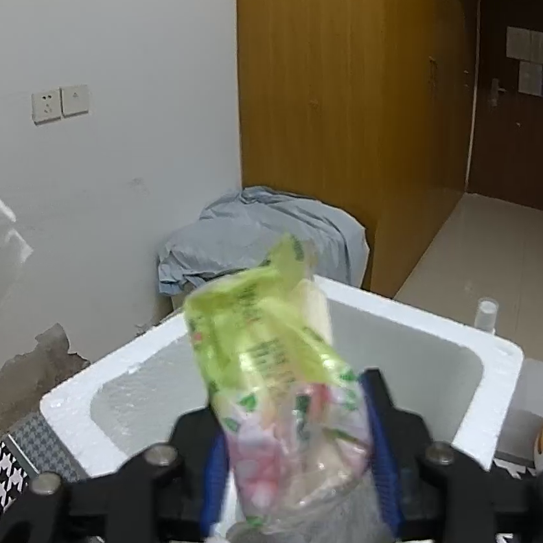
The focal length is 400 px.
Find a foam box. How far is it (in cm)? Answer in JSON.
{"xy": [506, 374], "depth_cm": 16.8}
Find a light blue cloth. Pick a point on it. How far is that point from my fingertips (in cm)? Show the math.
Where the fingertips would meet: at (302, 386), depth ≈ 12.9 cm
Light blue cloth: at (260, 225), depth ≈ 135.4 cm
Forward = object depth − fingertip depth = 135.4 − 12.9 = 122.5 cm
Right of the fingertips ≈ -13.4 cm
Down from the fingertips ≈ -21.1 cm
Total distance = √(forward² + right² + down²) = √(122.5² + (-13.4)² + (-21.1)²) = 125.0 cm
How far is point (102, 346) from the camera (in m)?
1.18
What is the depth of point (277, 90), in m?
1.35
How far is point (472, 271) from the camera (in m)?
2.17
